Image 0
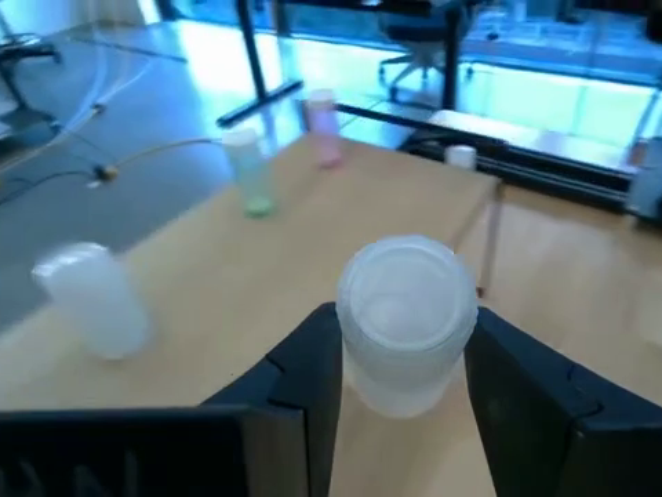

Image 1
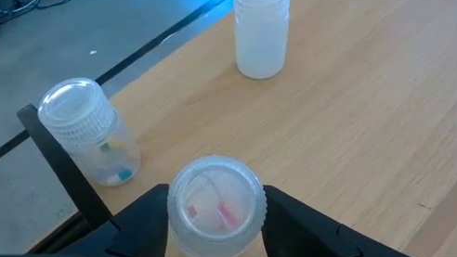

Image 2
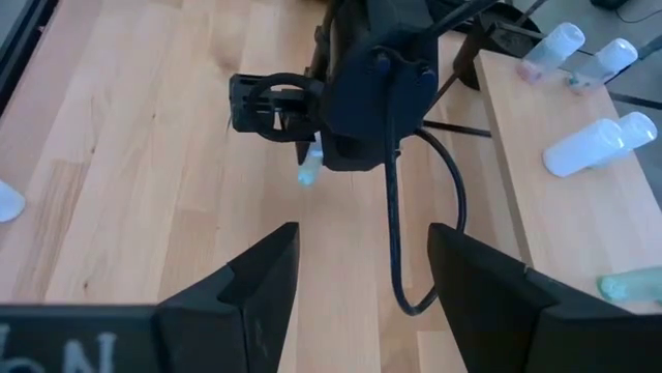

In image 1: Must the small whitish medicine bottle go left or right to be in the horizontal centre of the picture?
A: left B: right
B
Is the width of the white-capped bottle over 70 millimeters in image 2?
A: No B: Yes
A
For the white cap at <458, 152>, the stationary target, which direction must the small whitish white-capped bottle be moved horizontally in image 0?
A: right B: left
A
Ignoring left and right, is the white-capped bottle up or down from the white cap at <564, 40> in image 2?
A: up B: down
B
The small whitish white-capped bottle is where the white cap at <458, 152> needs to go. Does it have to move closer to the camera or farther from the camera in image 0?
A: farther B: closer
B
